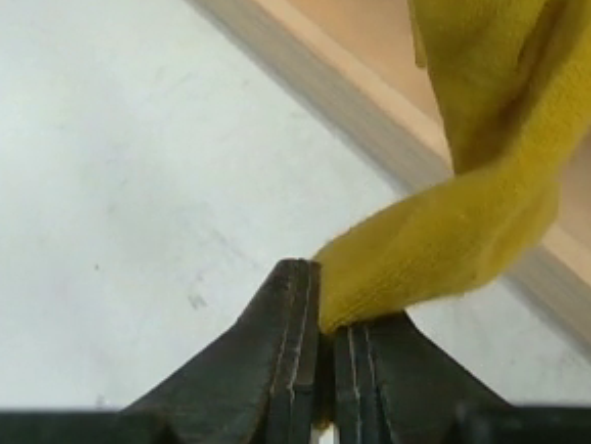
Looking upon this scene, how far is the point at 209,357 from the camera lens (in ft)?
0.316

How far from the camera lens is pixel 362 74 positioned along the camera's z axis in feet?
1.315

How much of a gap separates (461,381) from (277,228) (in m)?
0.338

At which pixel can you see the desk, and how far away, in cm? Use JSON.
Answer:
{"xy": [48, 148], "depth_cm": 46.5}

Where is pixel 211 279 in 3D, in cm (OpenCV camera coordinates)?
(-4.2, 3.0, 41.5)

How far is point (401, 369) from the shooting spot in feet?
0.297

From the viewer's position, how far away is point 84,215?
44.1 cm

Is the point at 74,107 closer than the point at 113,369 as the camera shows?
No

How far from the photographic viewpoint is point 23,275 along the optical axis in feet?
1.407

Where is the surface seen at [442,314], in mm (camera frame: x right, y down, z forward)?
(72, 46, 391)

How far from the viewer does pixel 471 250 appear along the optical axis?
0.110m

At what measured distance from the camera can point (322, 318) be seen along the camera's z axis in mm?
113

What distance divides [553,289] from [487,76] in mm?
276

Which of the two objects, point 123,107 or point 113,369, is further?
point 123,107

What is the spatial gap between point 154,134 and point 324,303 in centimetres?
36.1

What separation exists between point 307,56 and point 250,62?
6.6cm

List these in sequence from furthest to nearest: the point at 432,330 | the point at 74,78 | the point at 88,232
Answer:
the point at 74,78 → the point at 88,232 → the point at 432,330

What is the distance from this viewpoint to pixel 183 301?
0.411 metres
